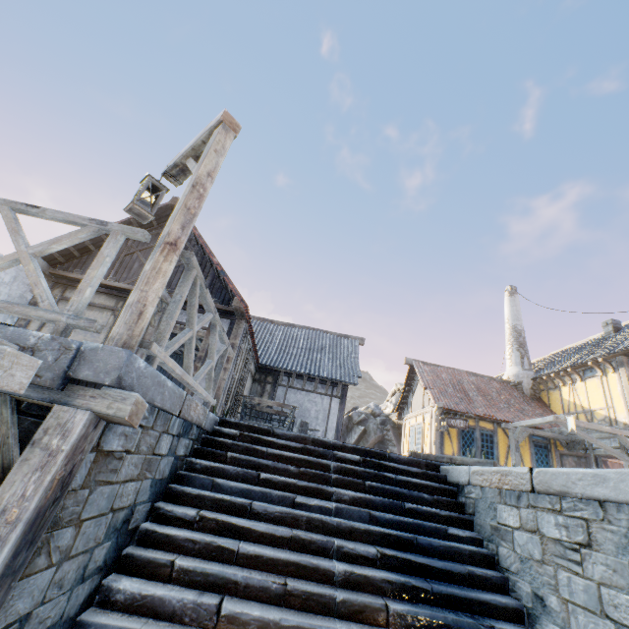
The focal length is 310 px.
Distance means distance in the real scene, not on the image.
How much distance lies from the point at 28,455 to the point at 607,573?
477 centimetres

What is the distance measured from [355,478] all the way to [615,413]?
13.6m

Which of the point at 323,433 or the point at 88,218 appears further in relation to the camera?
the point at 323,433

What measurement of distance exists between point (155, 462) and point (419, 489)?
167 inches

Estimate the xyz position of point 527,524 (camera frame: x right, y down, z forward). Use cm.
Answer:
(258, 255, 382)

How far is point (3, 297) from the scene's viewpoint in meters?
8.33

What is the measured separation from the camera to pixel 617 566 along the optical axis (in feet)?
9.07

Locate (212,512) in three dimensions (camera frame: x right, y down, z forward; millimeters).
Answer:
(-1323, 2575, 4090)

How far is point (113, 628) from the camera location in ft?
8.77

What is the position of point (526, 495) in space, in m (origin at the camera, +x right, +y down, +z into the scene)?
(2.65, 2.26, 3.93)

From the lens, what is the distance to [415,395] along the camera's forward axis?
17.0 metres

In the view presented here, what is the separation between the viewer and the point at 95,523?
2654 millimetres

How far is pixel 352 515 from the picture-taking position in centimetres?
449

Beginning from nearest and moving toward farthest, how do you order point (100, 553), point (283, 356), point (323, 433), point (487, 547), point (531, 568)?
point (100, 553)
point (531, 568)
point (487, 547)
point (323, 433)
point (283, 356)

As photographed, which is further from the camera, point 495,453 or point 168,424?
point 495,453

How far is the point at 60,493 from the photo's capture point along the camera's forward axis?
2092mm

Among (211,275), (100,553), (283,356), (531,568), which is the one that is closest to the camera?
(100,553)

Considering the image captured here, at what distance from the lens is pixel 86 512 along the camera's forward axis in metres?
2.49

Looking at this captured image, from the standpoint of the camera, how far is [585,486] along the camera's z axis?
3.15 m

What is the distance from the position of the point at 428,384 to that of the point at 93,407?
1504cm

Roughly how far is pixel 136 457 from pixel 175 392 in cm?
71

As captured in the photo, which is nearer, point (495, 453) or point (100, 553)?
point (100, 553)

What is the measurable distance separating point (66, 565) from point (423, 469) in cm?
546
